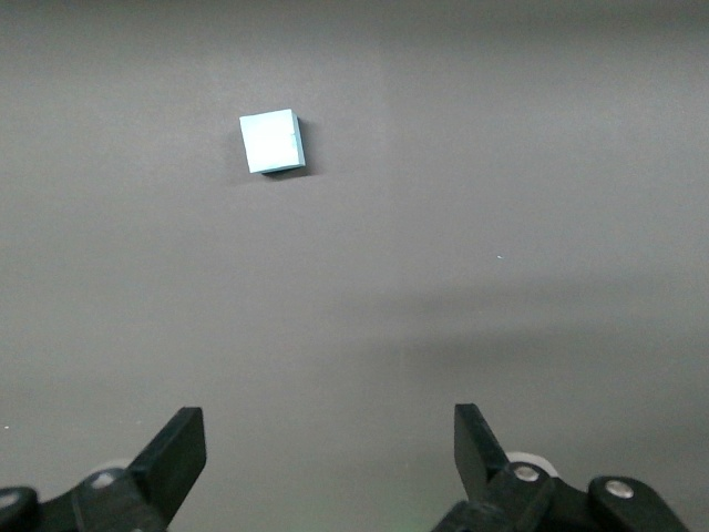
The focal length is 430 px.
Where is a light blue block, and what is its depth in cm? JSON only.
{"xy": [271, 142], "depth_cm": 48.5}
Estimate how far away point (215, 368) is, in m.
0.592
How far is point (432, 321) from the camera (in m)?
0.581
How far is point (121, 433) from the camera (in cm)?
60.9
